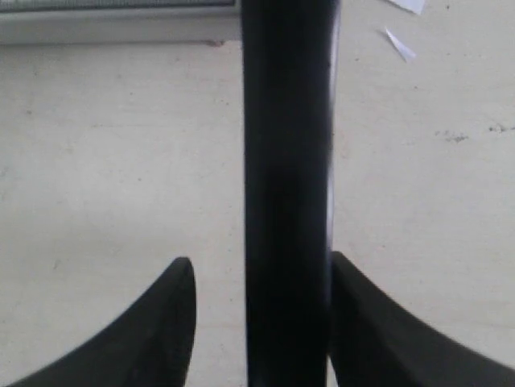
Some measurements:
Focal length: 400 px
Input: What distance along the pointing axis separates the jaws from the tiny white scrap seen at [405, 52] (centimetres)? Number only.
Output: 4.9
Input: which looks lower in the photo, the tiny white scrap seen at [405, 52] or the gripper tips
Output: the gripper tips
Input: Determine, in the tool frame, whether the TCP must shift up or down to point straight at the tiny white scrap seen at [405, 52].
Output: up
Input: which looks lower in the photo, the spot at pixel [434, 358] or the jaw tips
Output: the spot at pixel [434, 358]
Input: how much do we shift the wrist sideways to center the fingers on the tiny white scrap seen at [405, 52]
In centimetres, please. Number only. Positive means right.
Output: 5.3
